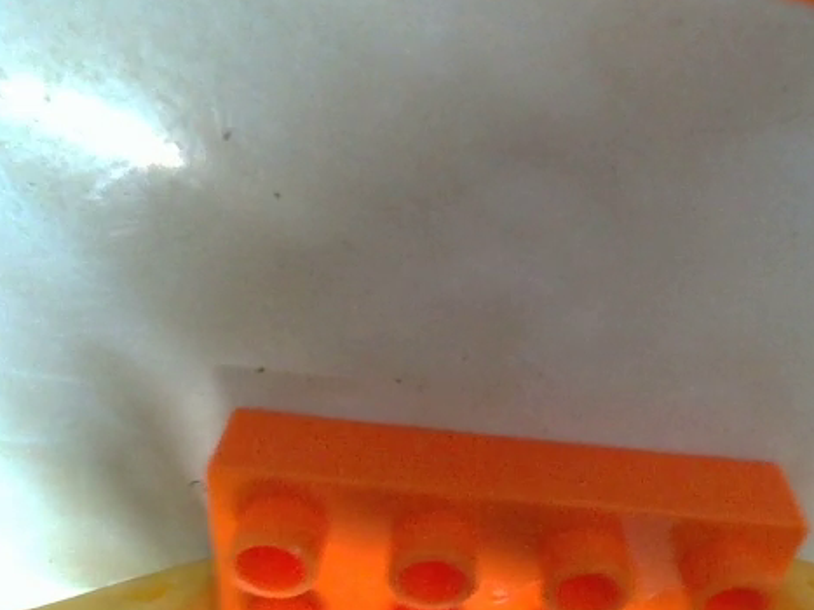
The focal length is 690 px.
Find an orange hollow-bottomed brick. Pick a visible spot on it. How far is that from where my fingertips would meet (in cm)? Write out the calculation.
Where the fingertips would meet: pixel (491, 588), depth ≈ 9.3 cm
Orange hollow-bottomed brick: pixel (426, 553), depth ≈ 6.9 cm
Ahead = object depth − fingertip depth = 6.9 − 9.3 = -2.4 cm
Right of the fingertips ≈ -0.7 cm
Down from the fingertips ≈ -1.3 cm
Straight-line distance = √(ahead² + right² + down²) = √((-2.4)² + (-0.7)² + (-1.3)²) = 2.8 cm
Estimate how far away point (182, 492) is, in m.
0.08
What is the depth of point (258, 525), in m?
0.07
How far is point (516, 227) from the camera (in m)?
0.06
